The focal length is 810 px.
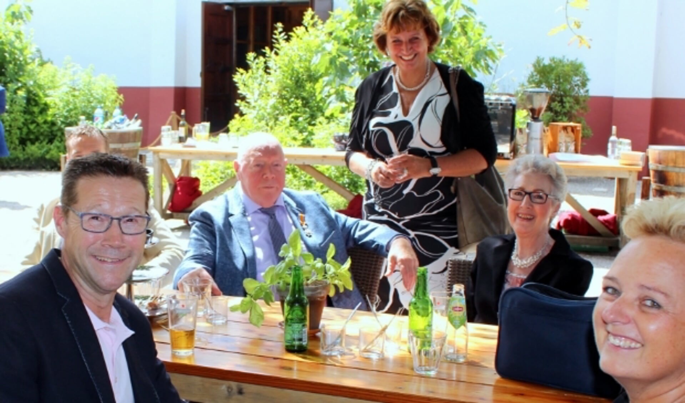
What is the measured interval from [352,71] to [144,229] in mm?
6272

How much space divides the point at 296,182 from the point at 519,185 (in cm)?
575

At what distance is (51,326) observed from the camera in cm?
184

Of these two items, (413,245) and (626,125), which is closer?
(413,245)

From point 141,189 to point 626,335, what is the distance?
4.01 feet

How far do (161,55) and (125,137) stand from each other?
597 cm

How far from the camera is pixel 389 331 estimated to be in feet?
8.64

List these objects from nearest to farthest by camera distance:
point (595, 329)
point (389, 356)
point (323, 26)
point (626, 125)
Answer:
point (595, 329)
point (389, 356)
point (323, 26)
point (626, 125)

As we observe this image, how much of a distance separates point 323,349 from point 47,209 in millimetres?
1782

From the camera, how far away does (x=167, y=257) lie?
3691 mm

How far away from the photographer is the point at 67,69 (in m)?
14.1

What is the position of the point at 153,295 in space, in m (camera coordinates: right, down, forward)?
(-0.66, 0.33, 2.80)

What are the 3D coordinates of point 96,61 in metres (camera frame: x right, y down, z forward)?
(-4.35, -2.47, 14.25)

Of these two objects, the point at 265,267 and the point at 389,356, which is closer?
the point at 389,356

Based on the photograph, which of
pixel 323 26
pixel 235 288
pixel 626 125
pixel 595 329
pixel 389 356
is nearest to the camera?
pixel 595 329

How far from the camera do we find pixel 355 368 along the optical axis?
7.66ft

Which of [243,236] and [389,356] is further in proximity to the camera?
[243,236]

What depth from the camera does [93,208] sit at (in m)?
1.98

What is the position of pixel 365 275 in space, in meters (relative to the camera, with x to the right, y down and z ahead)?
(0.10, 0.31, 3.40)

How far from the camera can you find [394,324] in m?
2.68

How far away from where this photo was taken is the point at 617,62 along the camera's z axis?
1162 cm

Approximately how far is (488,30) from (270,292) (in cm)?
1021

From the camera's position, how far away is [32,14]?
13961mm
